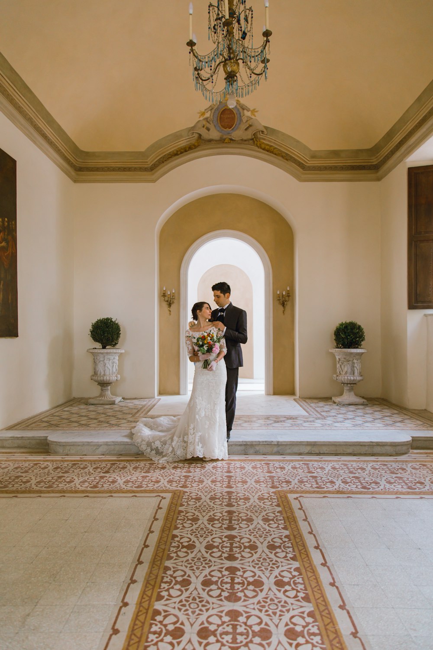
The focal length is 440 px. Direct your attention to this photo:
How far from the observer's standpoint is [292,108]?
8414 mm

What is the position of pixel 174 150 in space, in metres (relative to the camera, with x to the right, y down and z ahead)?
(-0.84, -3.49, 8.79)

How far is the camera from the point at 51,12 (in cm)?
641

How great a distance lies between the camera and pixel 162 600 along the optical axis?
2.58 meters

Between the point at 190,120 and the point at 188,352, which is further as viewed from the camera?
the point at 190,120

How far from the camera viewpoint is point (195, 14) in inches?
279

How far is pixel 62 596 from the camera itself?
2.60 meters

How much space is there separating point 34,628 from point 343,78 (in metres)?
8.73

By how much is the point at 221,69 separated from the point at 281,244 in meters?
3.58

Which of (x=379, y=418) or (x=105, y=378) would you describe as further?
(x=105, y=378)

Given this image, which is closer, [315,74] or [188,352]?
[188,352]

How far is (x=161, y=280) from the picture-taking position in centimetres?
952

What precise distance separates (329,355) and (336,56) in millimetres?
5430

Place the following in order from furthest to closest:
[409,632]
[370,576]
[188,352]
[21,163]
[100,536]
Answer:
1. [21,163]
2. [188,352]
3. [100,536]
4. [370,576]
5. [409,632]

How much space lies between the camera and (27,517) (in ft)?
12.2

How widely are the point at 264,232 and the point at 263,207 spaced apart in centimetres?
53

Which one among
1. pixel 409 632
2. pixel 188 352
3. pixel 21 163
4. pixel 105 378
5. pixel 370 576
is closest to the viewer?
pixel 409 632

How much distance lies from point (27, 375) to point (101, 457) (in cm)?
230

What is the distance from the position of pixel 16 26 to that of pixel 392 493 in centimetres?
754

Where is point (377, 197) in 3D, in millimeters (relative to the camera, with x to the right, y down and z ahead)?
(3291, -2609, 8992)

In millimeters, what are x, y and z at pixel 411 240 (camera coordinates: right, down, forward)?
(3443, -1486, 7758)

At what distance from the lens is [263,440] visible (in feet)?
18.5

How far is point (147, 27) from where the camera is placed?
23.6 ft
